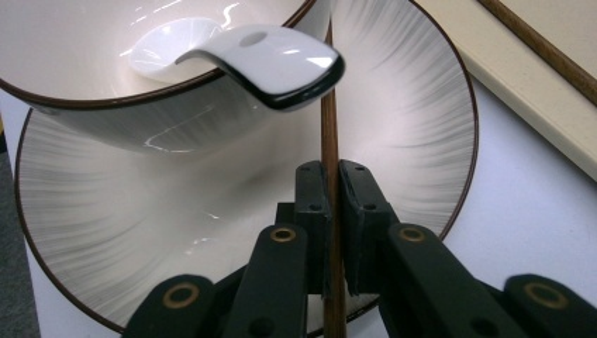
- the spot at (347, 190) distance to camera: 3 inches.
- depth reading for the plate at pixel (373, 133): 5 inches.
- sensor-to-spot at (316, 255) distance: 3 inches.
- nearest pick (the spot at (321, 204), the spot at (85, 182)): The spot at (321, 204).
- the spot at (580, 127) camera range: 5 inches.
- distance from camera to the spot at (489, 182): 5 inches.
